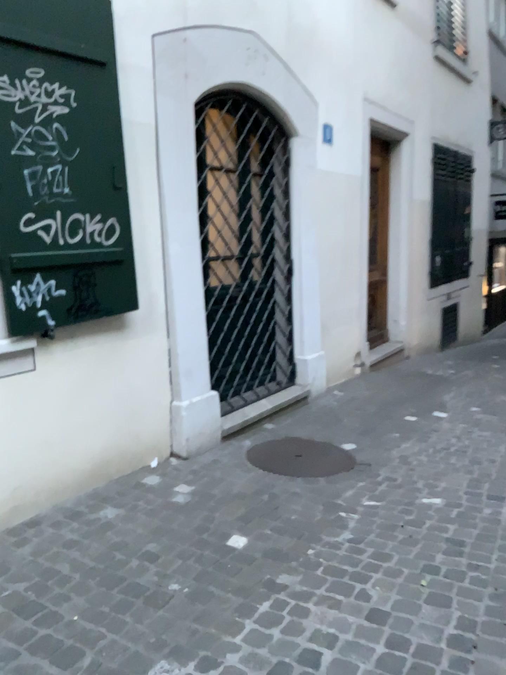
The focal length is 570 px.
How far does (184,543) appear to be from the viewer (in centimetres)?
257

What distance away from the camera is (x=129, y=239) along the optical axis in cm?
319

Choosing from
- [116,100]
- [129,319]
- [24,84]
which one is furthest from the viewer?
[129,319]

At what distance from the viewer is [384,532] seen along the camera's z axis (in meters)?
2.68

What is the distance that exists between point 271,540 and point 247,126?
3124 millimetres

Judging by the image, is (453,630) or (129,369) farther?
(129,369)

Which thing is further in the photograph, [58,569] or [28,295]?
[28,295]

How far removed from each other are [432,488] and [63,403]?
2089 mm

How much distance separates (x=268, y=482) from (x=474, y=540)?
1.16 m

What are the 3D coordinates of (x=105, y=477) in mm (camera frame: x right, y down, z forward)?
(-836, 839, 3225)

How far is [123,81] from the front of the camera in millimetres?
3115

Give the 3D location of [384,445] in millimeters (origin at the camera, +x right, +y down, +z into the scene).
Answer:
(927, 806, 3945)

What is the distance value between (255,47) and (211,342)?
2162 millimetres

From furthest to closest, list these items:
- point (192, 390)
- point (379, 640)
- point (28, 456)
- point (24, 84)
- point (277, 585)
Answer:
point (192, 390), point (28, 456), point (24, 84), point (277, 585), point (379, 640)

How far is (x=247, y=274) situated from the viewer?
4.62 m

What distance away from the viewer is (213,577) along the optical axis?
2303mm

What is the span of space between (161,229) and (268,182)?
1.61 meters

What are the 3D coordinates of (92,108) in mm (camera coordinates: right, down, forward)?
(-813, -1130, 2879)

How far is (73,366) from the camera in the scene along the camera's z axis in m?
3.00

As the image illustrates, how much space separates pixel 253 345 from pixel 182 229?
1.37 meters

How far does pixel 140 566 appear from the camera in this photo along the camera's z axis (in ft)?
7.79

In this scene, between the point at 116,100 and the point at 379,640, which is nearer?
the point at 379,640

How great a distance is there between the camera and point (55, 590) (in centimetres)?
220
